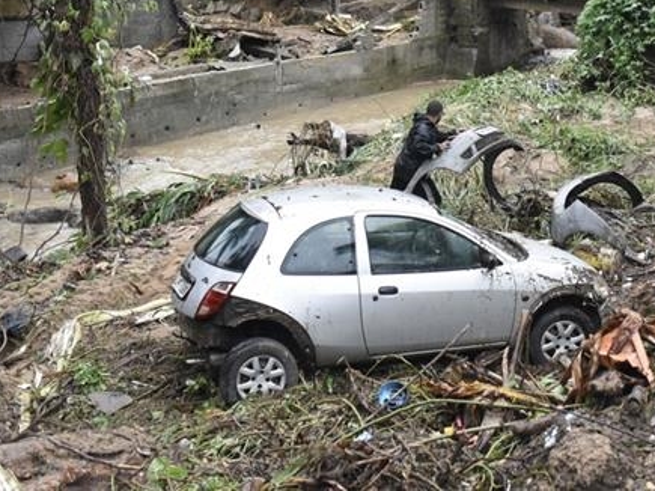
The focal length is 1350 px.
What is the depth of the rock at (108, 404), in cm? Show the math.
Opposite edges: (88, 398), (134, 400)
Actual span ≈ 32.2 cm
Apparent span = √((134 − 88)² + (400 − 398)²) = 46 px
Depth = focal length × actual span ÷ apparent span = 1350 × 32.2 ÷ 46 = 945.0 cm
